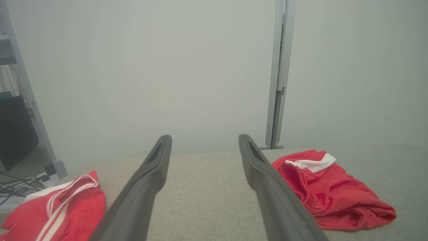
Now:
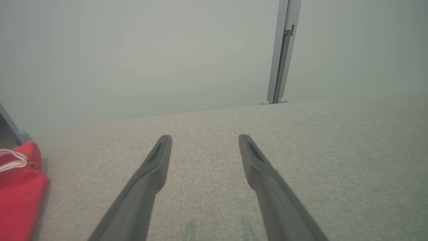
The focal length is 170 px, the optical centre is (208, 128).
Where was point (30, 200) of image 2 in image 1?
[100, 208]
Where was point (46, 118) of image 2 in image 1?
[81, 150]
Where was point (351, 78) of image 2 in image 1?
[338, 127]
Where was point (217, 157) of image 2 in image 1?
[218, 188]
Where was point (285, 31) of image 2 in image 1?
[277, 91]
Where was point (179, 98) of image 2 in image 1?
[191, 140]
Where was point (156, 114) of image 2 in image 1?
[171, 152]
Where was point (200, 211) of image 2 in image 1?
[205, 221]
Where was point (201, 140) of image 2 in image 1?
[208, 176]
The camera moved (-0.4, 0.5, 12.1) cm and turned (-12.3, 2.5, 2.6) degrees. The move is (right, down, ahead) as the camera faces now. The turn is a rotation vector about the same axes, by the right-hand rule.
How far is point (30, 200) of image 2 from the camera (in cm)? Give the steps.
In image 1: (100, 208)
Lens distortion: too large to triangulate
Estimated depth ≈ 15.4 cm
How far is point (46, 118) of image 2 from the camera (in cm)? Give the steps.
In image 1: (81, 150)
Lens distortion: too large to triangulate
Estimated depth ≈ 57.0 cm
